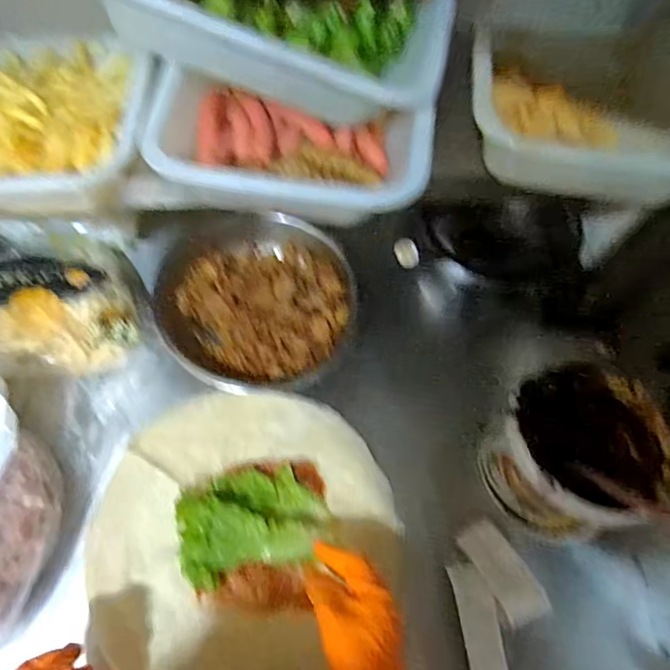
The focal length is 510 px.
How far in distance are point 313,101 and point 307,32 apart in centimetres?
6.5

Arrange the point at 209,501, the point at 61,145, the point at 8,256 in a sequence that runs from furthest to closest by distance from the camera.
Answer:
the point at 8,256
the point at 209,501
the point at 61,145

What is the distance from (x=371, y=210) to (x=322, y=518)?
15.47 inches

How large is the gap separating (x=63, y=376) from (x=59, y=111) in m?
0.361

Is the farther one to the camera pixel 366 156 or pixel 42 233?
pixel 42 233

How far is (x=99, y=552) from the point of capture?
23.90 inches

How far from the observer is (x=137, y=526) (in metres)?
0.630

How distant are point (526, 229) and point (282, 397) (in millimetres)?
503

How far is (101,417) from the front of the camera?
2.253 ft

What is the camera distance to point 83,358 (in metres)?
0.671

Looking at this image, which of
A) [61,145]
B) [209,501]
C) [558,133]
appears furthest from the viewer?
[209,501]

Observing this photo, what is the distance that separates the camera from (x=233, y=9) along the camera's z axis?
1.504ft

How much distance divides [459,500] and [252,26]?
70.0 centimetres

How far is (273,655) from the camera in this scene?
595 mm

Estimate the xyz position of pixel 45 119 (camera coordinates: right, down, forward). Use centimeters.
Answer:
(-28.7, -21.4, 45.7)

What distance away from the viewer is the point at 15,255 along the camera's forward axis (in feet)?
2.421

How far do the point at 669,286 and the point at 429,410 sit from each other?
0.357 meters

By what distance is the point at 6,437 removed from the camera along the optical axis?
1.806 feet

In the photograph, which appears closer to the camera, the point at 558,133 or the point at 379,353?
the point at 558,133

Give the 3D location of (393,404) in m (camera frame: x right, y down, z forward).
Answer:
(0.091, 0.114, 0.888)

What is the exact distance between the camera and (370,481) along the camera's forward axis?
68.4cm

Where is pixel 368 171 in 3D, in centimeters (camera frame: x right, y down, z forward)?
(2.8, -15.3, 47.7)

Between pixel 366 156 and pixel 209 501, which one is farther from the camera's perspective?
pixel 209 501
